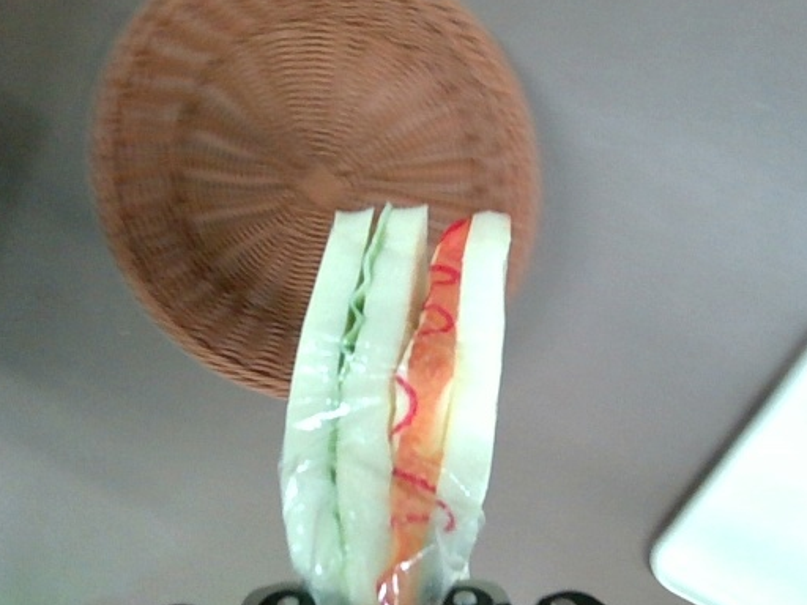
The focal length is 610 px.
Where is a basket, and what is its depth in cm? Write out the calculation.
Pixel: (304, 79)
Endpoints: (109, 239), (505, 59)
Apparent size = √((505 − 109)² + (239 − 59)²) = 435 px
Real size ≈ 28.8 cm
Distance = focal length × real size / apparent size = 610 × 28.8 / 435 = 40.4 cm
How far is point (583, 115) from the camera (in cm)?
41.1
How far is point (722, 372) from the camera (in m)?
0.453
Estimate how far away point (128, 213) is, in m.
0.414
